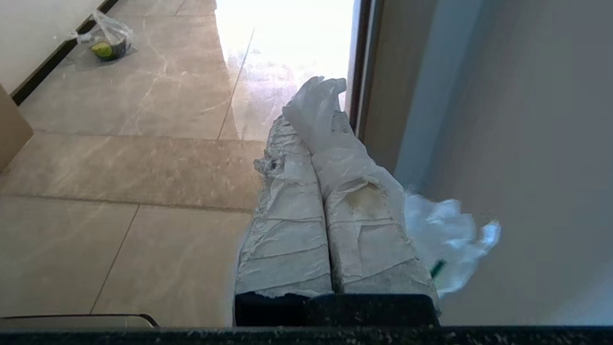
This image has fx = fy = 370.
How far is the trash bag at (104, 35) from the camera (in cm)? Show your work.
Real size ≈ 17.3 cm
Edges: (92, 52), (117, 20)
Apparent size = √((117 - 92)² + (52 - 20)²) = 41 px
Distance from the camera = focal length × real size / apparent size = 370 × 17.3 / 41 = 156.1 cm
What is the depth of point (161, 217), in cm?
97.8
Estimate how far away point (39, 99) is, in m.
1.384
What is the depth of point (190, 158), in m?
1.127
